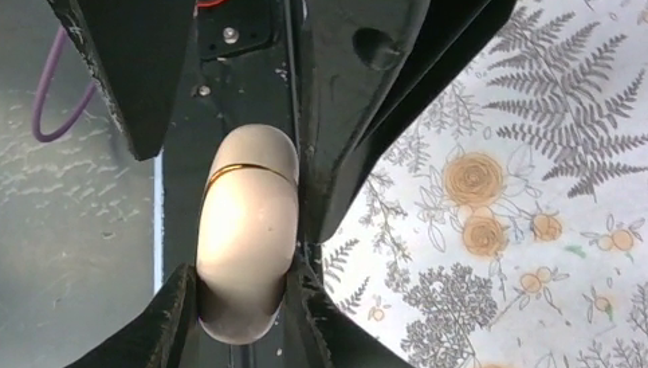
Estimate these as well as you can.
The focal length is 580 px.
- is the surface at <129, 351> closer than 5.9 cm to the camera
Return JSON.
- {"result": false}
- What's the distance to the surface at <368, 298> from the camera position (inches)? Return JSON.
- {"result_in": 16.7}
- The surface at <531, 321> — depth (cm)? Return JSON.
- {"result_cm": 39.1}
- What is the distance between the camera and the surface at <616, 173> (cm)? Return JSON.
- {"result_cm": 40.5}
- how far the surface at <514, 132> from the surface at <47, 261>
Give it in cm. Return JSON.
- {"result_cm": 41.0}
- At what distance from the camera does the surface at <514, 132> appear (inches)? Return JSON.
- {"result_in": 16.9}
